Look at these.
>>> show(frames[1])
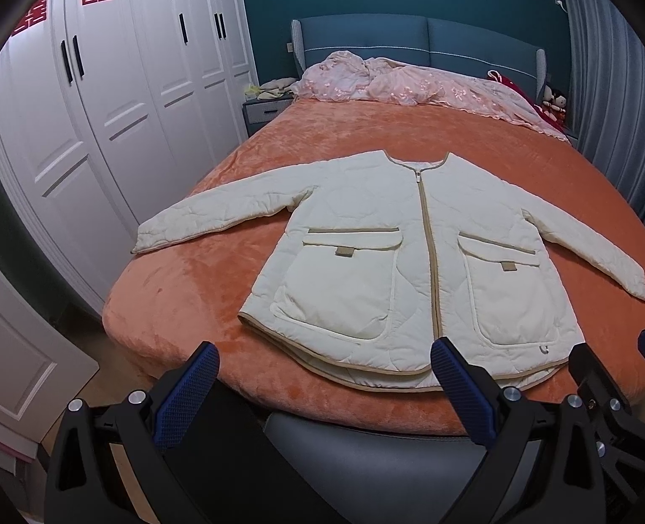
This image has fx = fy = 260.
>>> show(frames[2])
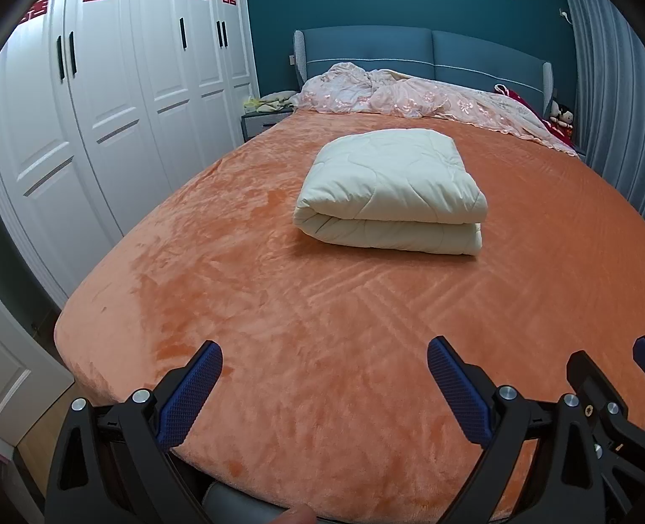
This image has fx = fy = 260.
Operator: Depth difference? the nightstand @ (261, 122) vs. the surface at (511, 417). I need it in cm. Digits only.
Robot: 165.2
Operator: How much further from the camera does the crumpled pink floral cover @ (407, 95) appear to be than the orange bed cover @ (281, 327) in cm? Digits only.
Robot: 88.0
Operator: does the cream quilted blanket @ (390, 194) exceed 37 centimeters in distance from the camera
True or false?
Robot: false
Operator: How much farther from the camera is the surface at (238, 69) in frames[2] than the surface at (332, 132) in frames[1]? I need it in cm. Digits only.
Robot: 65.2
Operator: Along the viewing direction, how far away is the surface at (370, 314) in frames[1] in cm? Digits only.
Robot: 31.7
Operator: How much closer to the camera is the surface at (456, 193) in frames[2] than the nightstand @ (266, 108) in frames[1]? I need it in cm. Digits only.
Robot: 143.2
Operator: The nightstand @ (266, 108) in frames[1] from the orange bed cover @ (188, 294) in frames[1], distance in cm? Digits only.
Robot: 180.5
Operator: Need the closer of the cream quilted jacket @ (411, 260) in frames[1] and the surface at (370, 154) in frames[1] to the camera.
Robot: cream quilted jacket @ (411, 260) in frames[1]
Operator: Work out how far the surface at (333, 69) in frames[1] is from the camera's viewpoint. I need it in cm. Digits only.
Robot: 128.6
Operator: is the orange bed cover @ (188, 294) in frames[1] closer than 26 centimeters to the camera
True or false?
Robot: false
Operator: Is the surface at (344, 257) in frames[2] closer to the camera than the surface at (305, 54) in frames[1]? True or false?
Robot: true
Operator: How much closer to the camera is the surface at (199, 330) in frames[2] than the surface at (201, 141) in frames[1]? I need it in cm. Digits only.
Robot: 113.1
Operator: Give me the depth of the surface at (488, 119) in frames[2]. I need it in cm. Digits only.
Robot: 105.6
